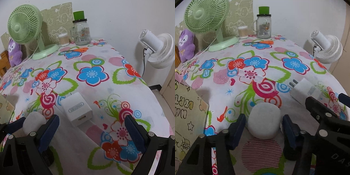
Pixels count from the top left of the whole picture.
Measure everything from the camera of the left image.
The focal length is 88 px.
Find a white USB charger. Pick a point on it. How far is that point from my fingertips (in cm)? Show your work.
Where the fingertips would meet: pixel (92, 115), depth: about 12.9 cm
White USB charger: pixel (77, 110), depth: about 12.8 cm
Ahead = object depth - fingertip depth = 12.8 - 12.9 = -0.1 cm
Right of the fingertips: about -2.3 cm
Down from the fingertips: about -0.8 cm
Total distance = sqrt(ahead^2 + right^2 + down^2) = sqrt((-0.1)^2 + (-2.3)^2 + (-0.8)^2) = 2.4 cm
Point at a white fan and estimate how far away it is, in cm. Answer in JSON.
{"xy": [159, 49], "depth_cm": 38.2}
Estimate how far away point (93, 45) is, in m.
0.381
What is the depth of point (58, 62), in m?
0.294
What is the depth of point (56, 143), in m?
0.115
